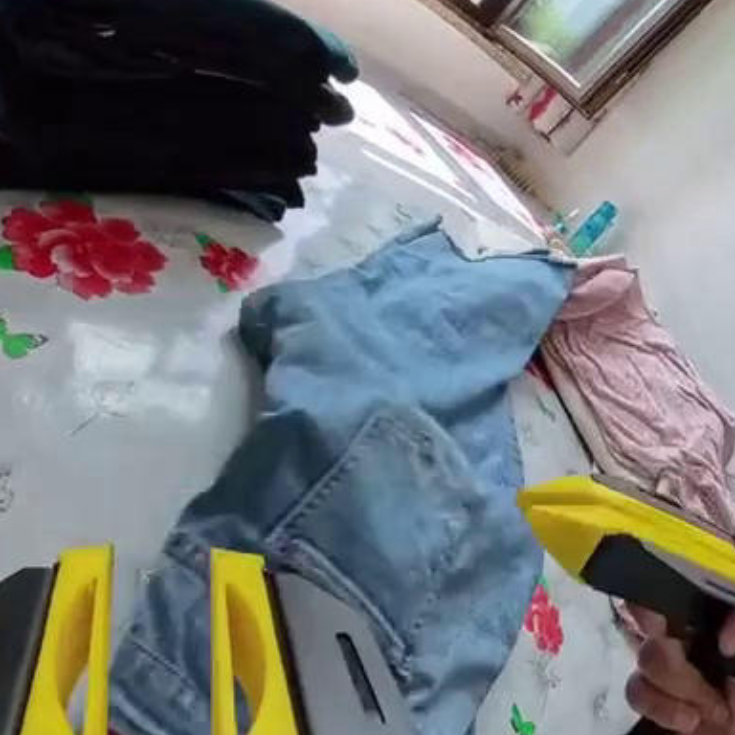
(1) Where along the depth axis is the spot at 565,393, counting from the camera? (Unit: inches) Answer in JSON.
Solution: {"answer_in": 44.3}
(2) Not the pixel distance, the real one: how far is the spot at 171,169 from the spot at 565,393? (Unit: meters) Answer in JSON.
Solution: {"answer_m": 0.837}
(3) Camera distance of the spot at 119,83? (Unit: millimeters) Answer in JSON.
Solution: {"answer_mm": 514}
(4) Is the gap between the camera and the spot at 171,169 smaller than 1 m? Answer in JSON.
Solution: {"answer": true}
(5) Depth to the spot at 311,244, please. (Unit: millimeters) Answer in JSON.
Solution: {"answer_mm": 910}
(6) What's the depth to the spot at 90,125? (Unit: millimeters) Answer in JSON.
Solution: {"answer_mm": 558}
